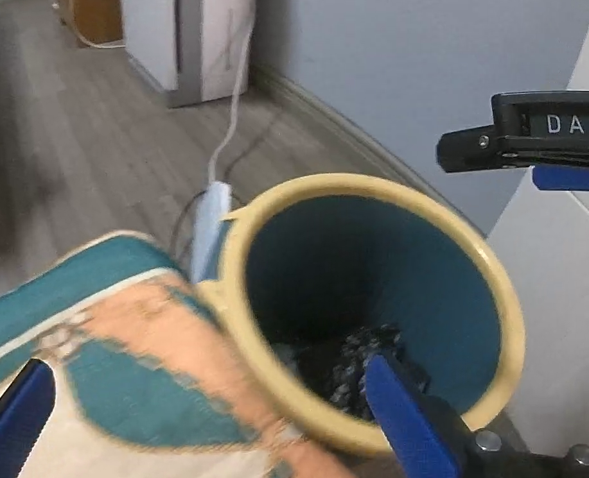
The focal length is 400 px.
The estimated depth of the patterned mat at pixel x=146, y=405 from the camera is 0.224 metres.
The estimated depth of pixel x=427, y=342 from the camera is 0.415 metres.
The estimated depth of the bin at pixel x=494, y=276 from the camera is 0.332 metres.
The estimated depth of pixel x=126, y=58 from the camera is 1.151 metres.
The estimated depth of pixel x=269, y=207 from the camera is 0.330 metres.
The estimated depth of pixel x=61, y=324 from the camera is 0.243 metres.
